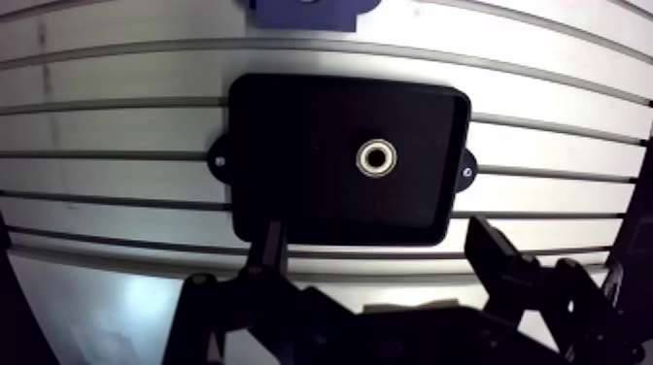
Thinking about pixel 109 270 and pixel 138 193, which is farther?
pixel 109 270

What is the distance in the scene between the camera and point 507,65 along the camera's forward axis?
29.4 cm

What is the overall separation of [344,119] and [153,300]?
0.285m

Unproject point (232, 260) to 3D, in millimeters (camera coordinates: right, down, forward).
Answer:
(-82, 76, 372)

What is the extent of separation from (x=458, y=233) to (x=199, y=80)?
11.32 inches

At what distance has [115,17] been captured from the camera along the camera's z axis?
26.8cm

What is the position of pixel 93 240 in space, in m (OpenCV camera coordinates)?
(-0.245, 0.061, 0.364)

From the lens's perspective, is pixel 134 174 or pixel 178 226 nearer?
pixel 134 174

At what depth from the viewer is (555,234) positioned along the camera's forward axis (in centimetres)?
36.7

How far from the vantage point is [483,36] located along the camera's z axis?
27.9 cm

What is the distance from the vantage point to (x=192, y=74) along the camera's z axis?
0.962 ft

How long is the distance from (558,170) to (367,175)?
22.0cm

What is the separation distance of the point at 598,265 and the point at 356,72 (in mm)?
415

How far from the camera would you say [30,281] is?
37.3 cm

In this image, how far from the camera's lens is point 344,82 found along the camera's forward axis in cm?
29.2

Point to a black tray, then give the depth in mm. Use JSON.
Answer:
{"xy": [292, 136], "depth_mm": 308}

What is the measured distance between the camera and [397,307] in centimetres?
39.1

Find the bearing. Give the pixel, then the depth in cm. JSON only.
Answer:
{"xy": [376, 156], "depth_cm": 31.4}
